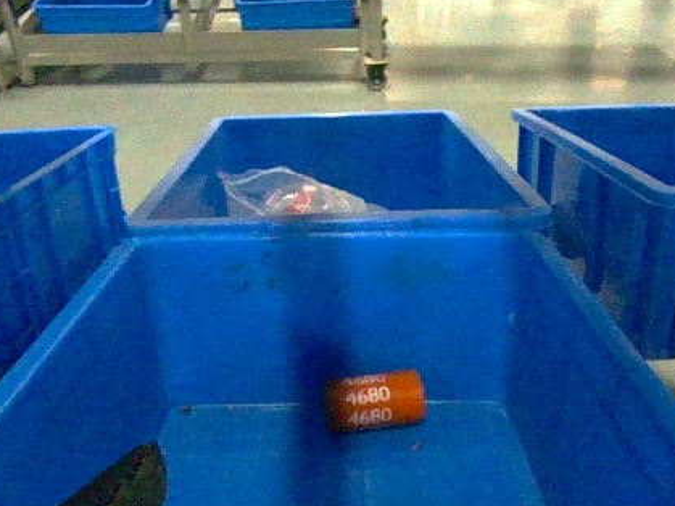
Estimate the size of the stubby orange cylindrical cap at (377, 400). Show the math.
Physical size ≈ 7.9 cm
Edge pixels: (327, 407), (423, 395)
Apparent size = sqrt((423 - 327)^2 + (407 - 395)^2) = 97 px
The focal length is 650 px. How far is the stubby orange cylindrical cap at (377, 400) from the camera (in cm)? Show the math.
Distance = focal length * physical size / apparent size = 650 * 7.9 / 97 = 52.9 cm
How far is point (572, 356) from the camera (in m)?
0.408
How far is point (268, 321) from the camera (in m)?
0.547
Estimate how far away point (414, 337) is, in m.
0.555
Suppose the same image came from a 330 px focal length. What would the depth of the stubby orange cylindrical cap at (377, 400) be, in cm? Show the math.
Distance = focal length * physical size / apparent size = 330 * 7.9 / 97 = 26.9 cm
